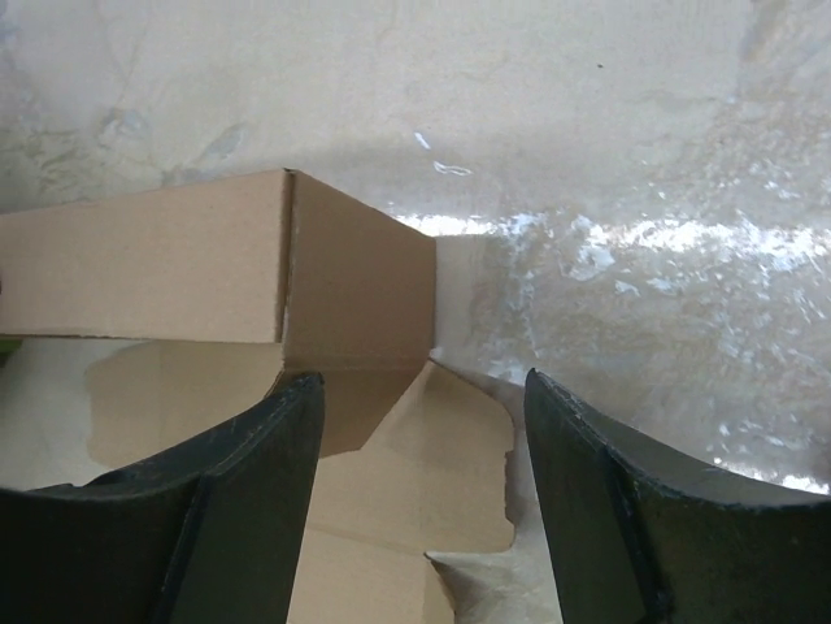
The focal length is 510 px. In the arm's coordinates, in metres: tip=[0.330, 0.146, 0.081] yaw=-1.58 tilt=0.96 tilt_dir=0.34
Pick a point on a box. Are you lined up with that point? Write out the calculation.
Box: pixel (247, 280)
Spot straight below the gripper: (495, 364)
Gap right in the image: about -0.036 m
Gap up in the image: about 0.029 m
Image right, in the arm's axes = (cos(yaw), sin(yaw)) = (cos(-1.58), sin(-1.58)) = (-0.009, -1.000)
Image up, in the arm's axes = (-sin(yaw), cos(yaw)) = (1.000, -0.009)
Move = gap right * image right + gap up * image up = -0.036 * (-0.009, -1.000) + 0.029 * (1.000, -0.009) = (0.029, 0.036) m
Target = tip + move = (0.330, 0.146) + (0.029, 0.036) = (0.359, 0.182) m
Distance to move = sqrt(0.029^2 + 0.036^2) = 0.046 m
Lined up (within 0.02 m)? 0.046 >= 0.02, so no
